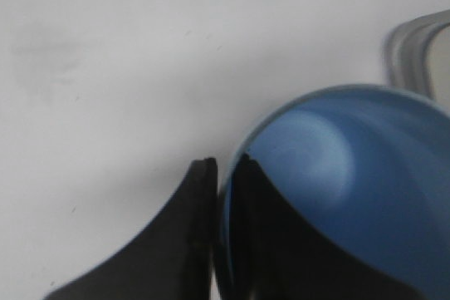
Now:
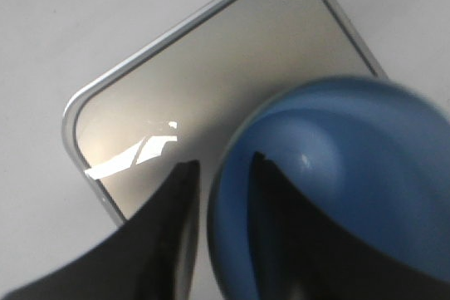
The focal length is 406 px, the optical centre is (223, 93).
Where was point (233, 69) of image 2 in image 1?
out of view
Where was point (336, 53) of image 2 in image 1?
out of view
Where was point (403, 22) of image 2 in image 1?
out of view
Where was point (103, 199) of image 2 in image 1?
hidden
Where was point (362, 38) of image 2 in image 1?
out of view
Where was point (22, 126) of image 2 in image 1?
[333, 32]
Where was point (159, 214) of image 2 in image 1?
on the gripper
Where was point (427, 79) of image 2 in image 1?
out of view
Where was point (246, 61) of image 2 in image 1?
out of view
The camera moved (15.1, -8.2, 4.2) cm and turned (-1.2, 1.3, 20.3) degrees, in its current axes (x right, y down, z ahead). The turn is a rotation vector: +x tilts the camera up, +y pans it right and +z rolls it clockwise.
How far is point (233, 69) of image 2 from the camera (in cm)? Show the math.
In image 1: out of view, so can't triangulate
Depth by eye ≈ 18.8 cm
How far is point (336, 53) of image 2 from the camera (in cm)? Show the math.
In image 1: out of view, so can't triangulate
Depth by eye ≈ 19.3 cm
